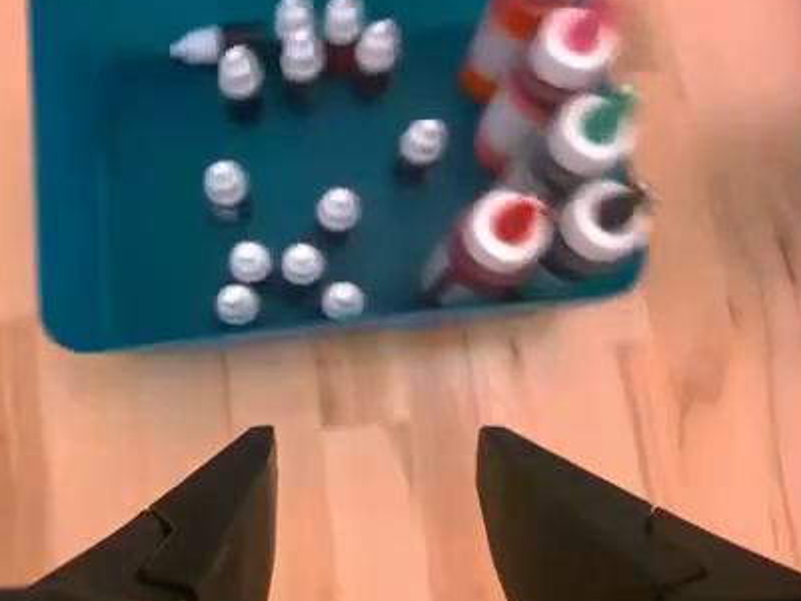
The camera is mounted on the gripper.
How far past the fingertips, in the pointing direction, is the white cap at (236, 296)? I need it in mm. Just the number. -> 205
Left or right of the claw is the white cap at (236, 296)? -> left
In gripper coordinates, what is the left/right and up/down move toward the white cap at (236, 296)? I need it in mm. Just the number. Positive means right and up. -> -49, -36
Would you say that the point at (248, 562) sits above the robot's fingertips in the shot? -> no
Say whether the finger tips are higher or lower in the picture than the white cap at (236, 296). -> lower
